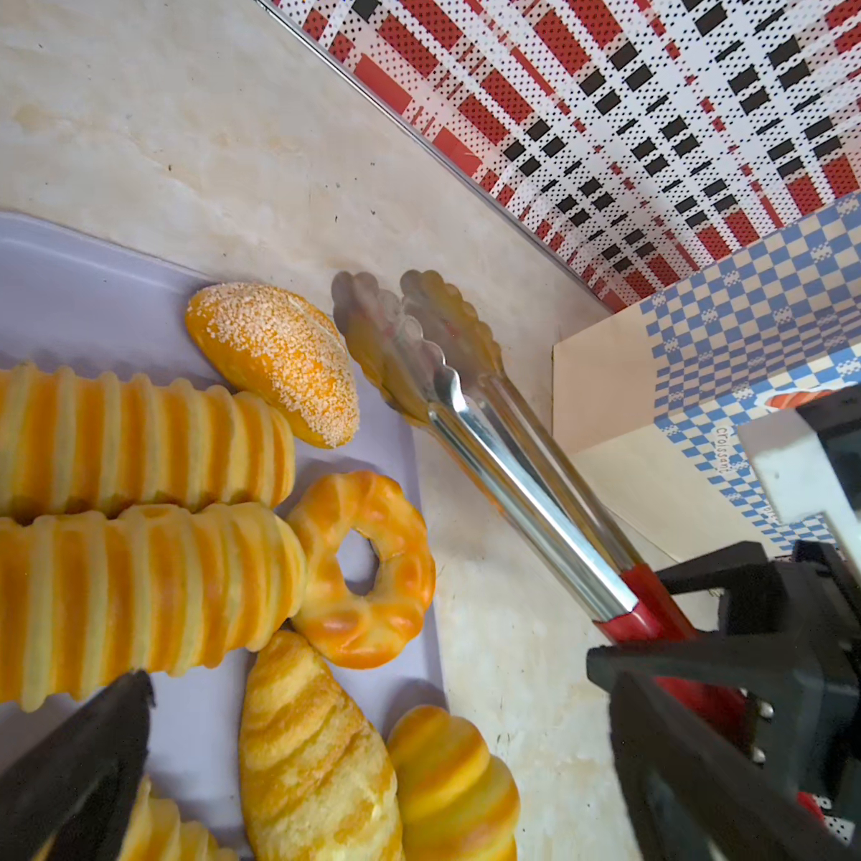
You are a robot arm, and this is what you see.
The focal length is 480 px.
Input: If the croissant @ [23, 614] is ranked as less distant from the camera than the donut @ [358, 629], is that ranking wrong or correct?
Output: correct
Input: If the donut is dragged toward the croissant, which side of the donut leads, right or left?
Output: left
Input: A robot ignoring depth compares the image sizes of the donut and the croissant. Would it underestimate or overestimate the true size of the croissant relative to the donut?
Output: overestimate
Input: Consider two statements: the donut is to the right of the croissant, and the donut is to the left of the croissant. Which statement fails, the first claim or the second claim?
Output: the second claim
